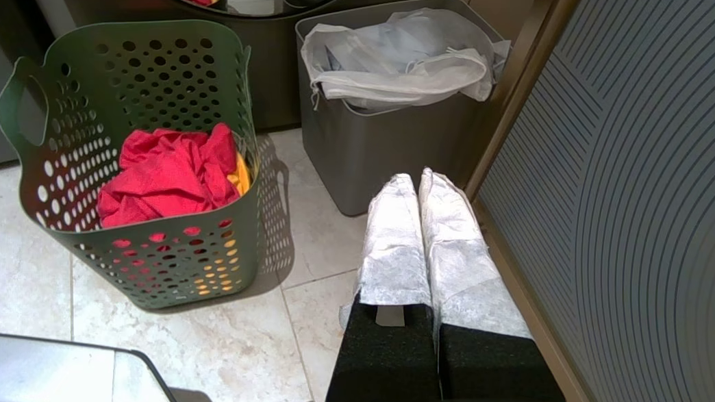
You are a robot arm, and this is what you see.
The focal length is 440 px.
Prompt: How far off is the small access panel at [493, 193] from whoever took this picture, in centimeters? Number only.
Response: Can't see any small access panel

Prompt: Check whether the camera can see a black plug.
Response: Nope

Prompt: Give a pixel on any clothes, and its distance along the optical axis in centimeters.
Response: [167, 172], 67.1 cm

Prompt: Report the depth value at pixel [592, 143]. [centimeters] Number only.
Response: 53.9

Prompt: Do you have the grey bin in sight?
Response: Yep

